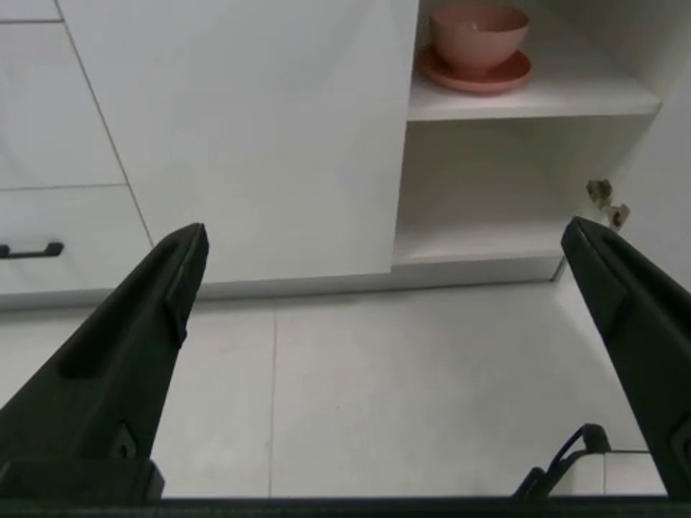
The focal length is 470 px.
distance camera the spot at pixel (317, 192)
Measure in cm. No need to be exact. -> 68 centimetres
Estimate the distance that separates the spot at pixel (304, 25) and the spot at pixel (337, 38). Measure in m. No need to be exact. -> 0.04 metres
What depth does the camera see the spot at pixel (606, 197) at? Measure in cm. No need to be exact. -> 78 centimetres
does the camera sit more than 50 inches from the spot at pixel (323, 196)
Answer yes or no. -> No
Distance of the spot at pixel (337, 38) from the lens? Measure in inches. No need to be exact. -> 21 inches
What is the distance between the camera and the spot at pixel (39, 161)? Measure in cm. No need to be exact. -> 63 centimetres
